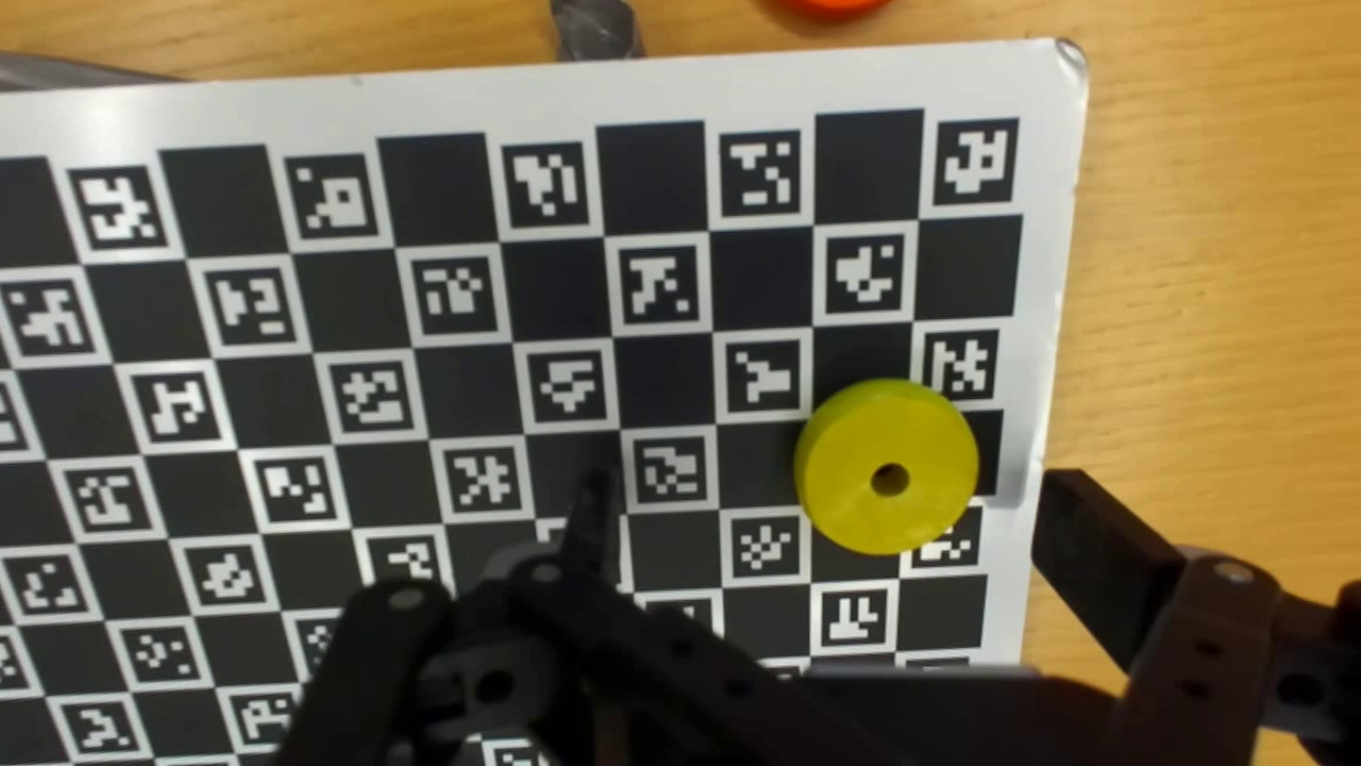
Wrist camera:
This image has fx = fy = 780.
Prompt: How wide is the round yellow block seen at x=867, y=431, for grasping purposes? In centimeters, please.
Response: Approx. 3.7 centimeters.

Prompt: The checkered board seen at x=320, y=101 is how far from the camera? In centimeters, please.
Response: Approx. 14.0 centimeters.

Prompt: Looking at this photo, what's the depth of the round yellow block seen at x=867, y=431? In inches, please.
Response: Approx. 6.0 inches.

